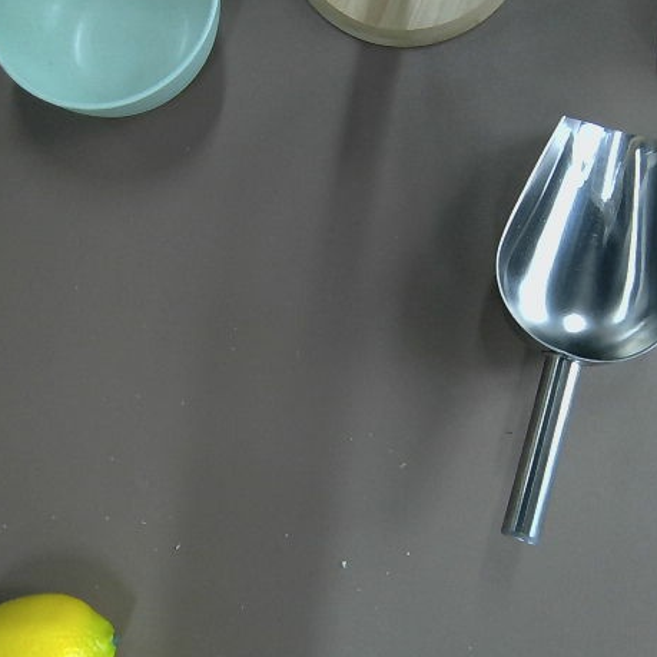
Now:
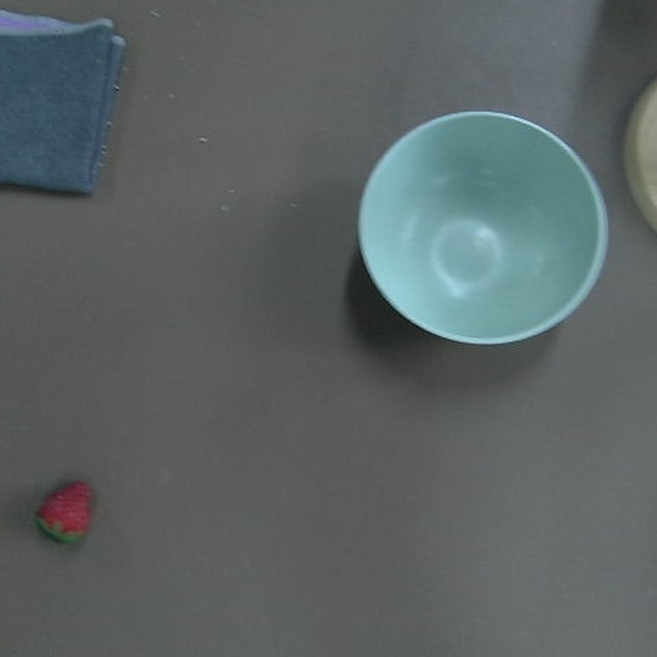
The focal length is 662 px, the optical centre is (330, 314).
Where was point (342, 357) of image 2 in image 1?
[12, 156]
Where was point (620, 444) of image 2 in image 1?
[277, 217]
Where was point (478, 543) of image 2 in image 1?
[144, 321]
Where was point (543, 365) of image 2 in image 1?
[205, 148]
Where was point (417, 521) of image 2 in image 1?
[86, 307]
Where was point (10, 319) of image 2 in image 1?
out of view
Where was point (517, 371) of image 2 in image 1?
[180, 155]
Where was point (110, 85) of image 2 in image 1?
out of view
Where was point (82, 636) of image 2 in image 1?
out of view
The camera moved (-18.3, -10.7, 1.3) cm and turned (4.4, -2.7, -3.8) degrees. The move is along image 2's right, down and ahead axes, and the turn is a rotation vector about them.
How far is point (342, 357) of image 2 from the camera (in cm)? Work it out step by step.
In image 1: (12, 156)
Lens distortion: small
Without the rotation = (12, 156) rotated by (-4.4, 2.7, 3.8) degrees = (63, 193)
Shift in x = 63 - 342 = -279 px
Pixels from centre = 63 - 330 = -267 px
Depth = (focal length * move right - pixels from centre * move ahead) / shift = (662 * (-18.3) - (-267) * 1.3) / (-279) = (-12114.6 - (-347.1)) / (-279) = -11767.5 / (-279) = 42.2 cm
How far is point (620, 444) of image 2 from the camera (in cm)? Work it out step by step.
In image 1: (277, 217)
Lens distortion: small
Without the rotation = (277, 217) rotated by (-4.4, 2.7, 3.8) degrees = (313, 266)
Shift in x = 313 - 620 = -307 px
Pixels from centre = 313 - 330 = -17 px
Depth = (focal length * move right - pixels from centre * move ahead) / shift = (662 * (-18.3) - (-17) * 1.3) / (-307) = (-12114.6 - (-22.1)) / (-307) = -12092.5 / (-307) = 39.4 cm
